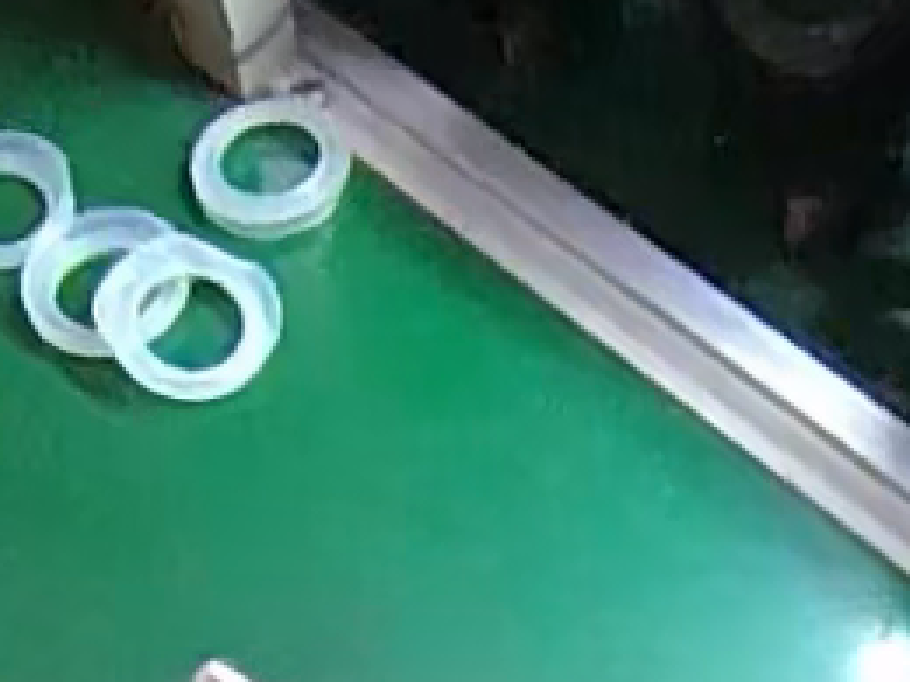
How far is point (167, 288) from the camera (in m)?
0.662
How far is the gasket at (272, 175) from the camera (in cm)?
71.0
